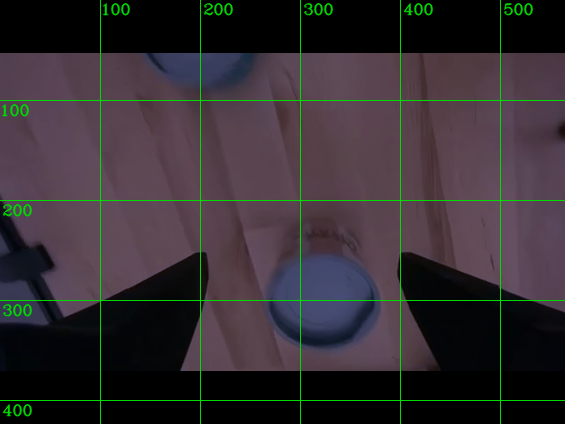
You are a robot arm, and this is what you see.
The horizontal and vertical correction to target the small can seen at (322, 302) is 1 cm to the right and 5 cm down.
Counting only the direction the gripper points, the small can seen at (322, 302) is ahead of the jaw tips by 4 cm.
